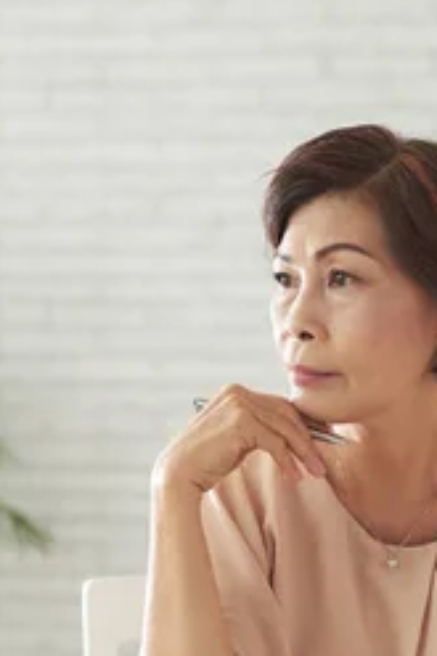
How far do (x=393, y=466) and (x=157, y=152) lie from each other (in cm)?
227

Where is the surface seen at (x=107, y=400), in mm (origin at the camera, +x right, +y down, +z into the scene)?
(-244, 160, 4112)

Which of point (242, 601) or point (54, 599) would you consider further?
point (54, 599)

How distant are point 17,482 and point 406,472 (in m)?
2.35

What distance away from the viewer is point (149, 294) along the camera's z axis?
4.09 m

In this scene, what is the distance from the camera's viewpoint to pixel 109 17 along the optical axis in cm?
409

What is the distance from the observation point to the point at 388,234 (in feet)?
6.00

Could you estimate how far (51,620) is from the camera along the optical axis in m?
4.13

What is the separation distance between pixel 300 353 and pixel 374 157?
0.21 meters

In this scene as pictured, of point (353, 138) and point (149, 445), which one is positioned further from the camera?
point (149, 445)

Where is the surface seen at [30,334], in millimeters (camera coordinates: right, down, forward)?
(-415, 14, 4131)

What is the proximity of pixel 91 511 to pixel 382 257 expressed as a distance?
7.81 ft

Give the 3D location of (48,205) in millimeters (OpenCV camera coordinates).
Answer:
(-373, -272, 4113)

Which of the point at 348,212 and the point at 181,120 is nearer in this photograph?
the point at 348,212

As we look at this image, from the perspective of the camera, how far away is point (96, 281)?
410 centimetres

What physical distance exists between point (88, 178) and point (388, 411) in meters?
2.31

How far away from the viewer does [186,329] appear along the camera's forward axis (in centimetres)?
408

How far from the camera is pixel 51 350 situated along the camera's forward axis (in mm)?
4123

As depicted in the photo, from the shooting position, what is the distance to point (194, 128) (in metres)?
4.07

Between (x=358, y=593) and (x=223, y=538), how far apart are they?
14cm

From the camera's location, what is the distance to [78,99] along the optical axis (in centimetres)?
410
